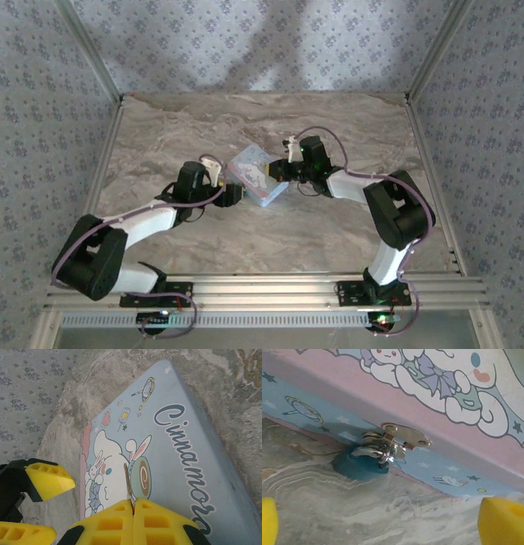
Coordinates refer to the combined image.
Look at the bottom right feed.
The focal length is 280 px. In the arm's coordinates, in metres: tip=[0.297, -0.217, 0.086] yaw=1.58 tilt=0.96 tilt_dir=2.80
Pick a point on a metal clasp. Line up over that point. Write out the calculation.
Metal clasp: at (391, 441)
Spot straight below the gripper: (316, 520)
Offset right in the picture ≈ 0.017 m
Offset up in the picture ≈ 0.031 m
Picture right, in the arm's axes = (cos(yaw), sin(yaw)) = (cos(1.58), sin(1.58)) = (-0.009, 1.000)
Picture up, in the arm's axes = (-sin(yaw), cos(yaw)) = (-1.000, -0.009)
Move = offset right × picture right + offset up × picture up = 0.017 × (-0.009, 1.000) + 0.031 × (-1.000, -0.009) = (-0.031, 0.017) m
Target = tip + move = (0.297, -0.217) + (-0.031, 0.017) = (0.266, -0.200) m
Length of the move = √((-0.031)² + 0.017²) = 0.035 m
Lined up to begin with (within 0.02 m)? 0.035 ≥ 0.02, so no
